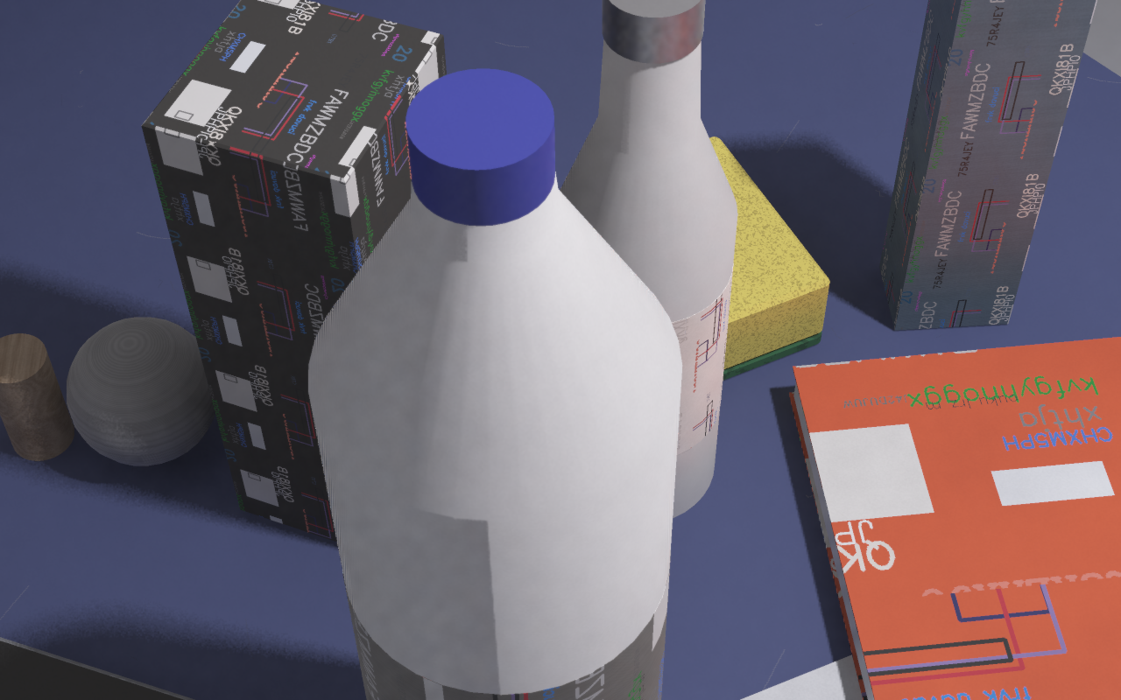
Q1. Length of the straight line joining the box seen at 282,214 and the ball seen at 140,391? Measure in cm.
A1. 14.9 cm

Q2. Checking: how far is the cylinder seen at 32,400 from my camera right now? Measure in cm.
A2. 67.2 cm

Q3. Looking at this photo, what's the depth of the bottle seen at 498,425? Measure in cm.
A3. 38.6 cm

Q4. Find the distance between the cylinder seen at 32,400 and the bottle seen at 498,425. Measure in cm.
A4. 34.0 cm

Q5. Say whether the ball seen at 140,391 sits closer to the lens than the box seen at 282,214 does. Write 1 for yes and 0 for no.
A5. 0

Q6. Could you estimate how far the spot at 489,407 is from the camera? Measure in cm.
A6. 38.4 cm

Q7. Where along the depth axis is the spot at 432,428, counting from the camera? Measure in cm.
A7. 38.8 cm

